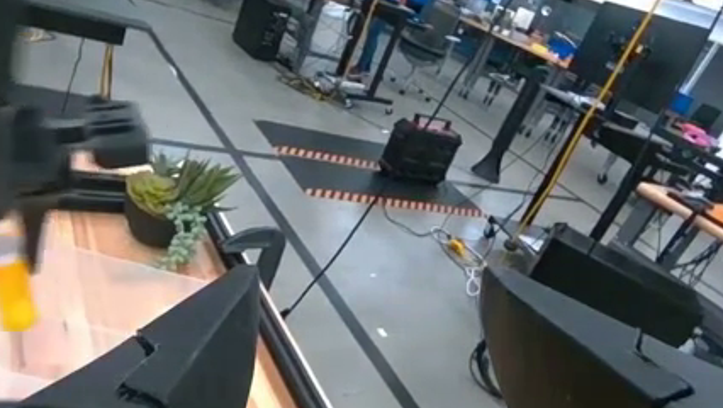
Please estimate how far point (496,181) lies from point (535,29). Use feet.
5.2ft
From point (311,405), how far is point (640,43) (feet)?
9.2ft
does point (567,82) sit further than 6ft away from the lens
yes
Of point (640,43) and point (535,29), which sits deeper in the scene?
point (535,29)
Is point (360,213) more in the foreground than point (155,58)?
yes
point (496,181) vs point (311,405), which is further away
point (496,181)
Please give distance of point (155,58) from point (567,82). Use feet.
9.5ft
